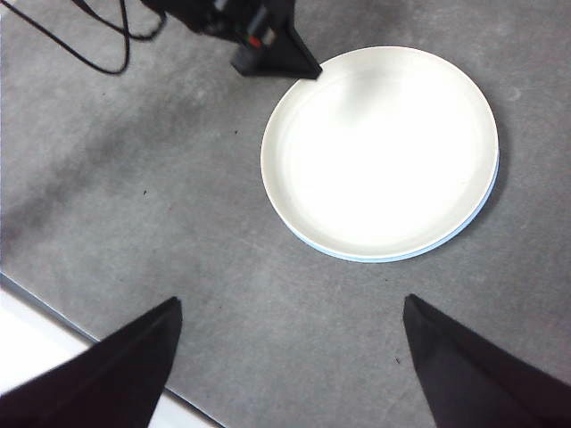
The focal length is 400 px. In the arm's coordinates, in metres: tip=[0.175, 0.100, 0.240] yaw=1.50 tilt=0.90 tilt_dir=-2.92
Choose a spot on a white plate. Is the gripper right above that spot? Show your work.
White plate: pixel (379, 151)
Going straight down, the gripper lands at: (388, 376)
Gap right in the picture ~ 0.014 m (measured parallel to the ground, though from here the point appears left of the landing spot)
Gap up in the picture ~ 0.197 m
Picture right, in the arm's axes = (cos(yaw), sin(yaw)) = (cos(1.50), sin(1.50)) = (0.071, 0.997)
Picture up, in the arm's axes = (-sin(yaw), cos(yaw)) = (-0.997, 0.071)
Move = gap right * picture right + gap up * picture up = 0.014 * (0.071, 0.997) + 0.197 * (-0.997, 0.071) = (-0.195, 0.028) m
Goal = tip + move = (0.175, 0.100) + (-0.195, 0.028) = (-0.020, 0.128) m
Length of the move = sqrt((-0.195)**2 + 0.028**2) = 0.197 m
Lined up (within 0.02 m)? 0.197 >= 0.02, so no
